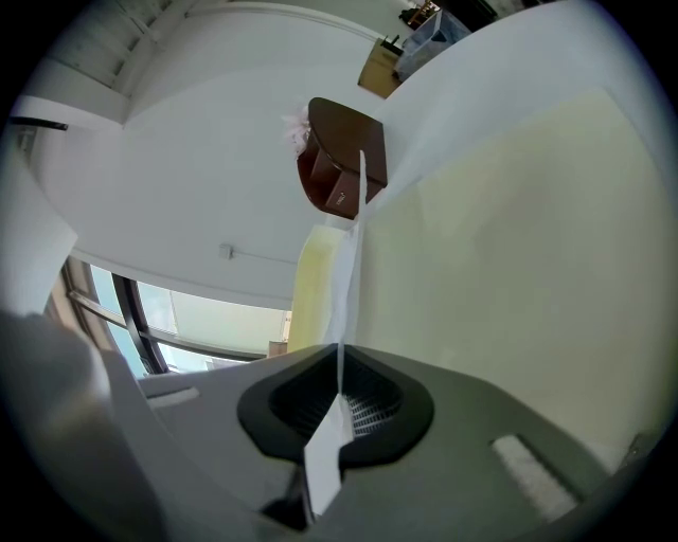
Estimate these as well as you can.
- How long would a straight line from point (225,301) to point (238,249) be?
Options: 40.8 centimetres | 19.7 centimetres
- 40.8 centimetres
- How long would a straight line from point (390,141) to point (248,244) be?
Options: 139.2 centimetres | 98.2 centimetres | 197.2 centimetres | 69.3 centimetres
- 98.2 centimetres
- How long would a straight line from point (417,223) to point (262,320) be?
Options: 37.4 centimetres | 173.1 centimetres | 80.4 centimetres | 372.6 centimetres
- 173.1 centimetres
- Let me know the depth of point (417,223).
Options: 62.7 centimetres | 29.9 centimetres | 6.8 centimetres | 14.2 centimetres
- 14.2 centimetres
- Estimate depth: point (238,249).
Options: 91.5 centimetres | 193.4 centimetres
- 91.5 centimetres
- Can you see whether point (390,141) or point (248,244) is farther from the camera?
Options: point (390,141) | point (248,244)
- point (248,244)
